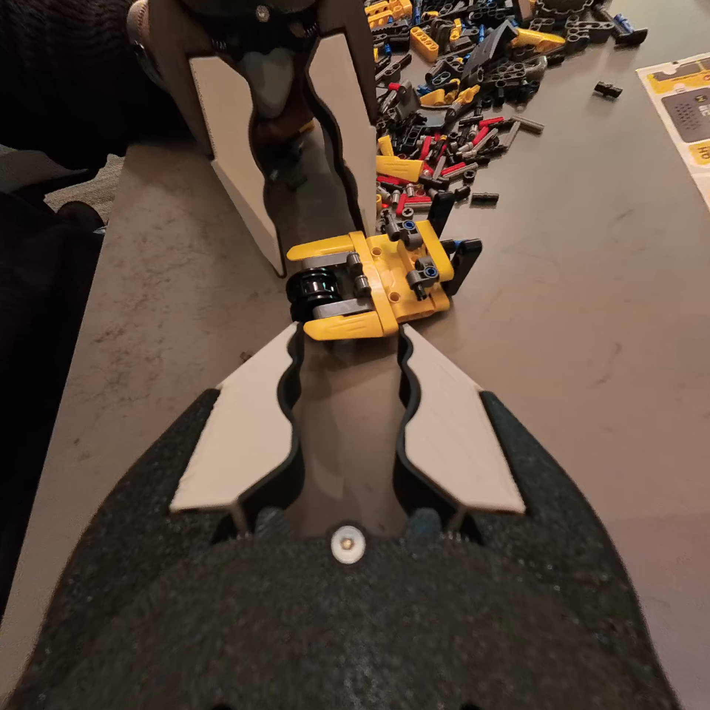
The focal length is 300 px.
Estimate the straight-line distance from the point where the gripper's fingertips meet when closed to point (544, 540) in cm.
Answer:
11.4

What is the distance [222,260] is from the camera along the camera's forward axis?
0.212m

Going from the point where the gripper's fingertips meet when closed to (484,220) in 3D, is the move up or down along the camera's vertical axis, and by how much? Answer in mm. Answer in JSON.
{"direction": "up", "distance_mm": 69}

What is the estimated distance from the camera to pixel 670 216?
164mm

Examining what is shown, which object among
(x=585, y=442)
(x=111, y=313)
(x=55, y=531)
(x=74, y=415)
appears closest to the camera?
(x=585, y=442)

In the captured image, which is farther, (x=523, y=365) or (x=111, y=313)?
(x=111, y=313)

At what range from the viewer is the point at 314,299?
15.5 centimetres

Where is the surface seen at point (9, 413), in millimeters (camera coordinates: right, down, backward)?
(-252, 43, -217)

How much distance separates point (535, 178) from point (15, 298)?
36.5 centimetres

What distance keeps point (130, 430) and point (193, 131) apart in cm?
16.7

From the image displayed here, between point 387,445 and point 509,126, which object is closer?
point 387,445

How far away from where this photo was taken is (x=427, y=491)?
6.9 centimetres

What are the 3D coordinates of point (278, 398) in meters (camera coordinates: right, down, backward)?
(-0.023, 0.013, -0.089)

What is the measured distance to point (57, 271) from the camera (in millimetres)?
245

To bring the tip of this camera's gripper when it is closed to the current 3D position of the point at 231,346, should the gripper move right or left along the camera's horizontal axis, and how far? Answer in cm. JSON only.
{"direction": "left", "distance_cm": 7.7}

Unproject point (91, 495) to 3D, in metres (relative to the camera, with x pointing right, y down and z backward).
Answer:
(-0.149, 0.080, -0.168)

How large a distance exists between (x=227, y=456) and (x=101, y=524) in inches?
0.98

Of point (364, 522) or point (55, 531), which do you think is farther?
point (55, 531)

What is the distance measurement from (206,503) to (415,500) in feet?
0.157

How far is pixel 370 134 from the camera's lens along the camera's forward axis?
16.3 centimetres

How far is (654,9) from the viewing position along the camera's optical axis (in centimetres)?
22.0

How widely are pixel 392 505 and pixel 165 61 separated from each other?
228mm

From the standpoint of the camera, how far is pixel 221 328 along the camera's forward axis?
0.192 m

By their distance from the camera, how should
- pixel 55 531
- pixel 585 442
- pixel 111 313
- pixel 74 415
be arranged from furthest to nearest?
pixel 111 313 > pixel 74 415 > pixel 55 531 > pixel 585 442

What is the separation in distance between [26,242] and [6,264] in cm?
3.3

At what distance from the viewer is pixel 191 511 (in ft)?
0.200

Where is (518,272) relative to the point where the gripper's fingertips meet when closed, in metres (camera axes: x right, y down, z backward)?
(0.093, -0.033, -0.017)
